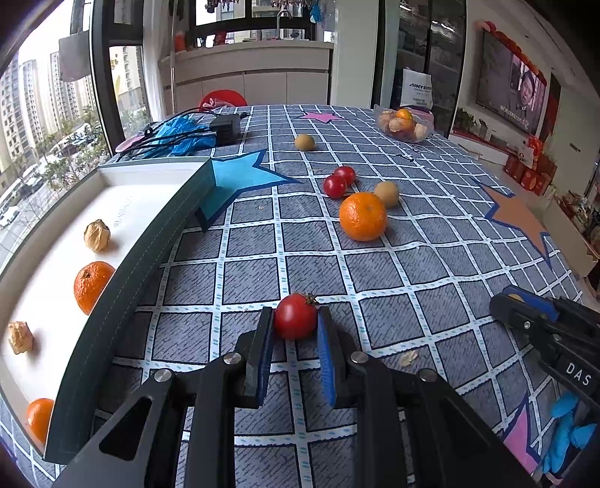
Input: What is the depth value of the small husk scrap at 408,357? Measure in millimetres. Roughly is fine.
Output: 110
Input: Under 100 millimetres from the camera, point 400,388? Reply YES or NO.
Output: YES
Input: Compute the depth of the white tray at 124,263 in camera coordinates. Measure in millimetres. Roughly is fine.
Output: 111
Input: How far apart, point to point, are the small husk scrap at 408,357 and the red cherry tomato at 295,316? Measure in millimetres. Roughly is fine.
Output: 70
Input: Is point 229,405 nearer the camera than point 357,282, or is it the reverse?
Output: point 229,405
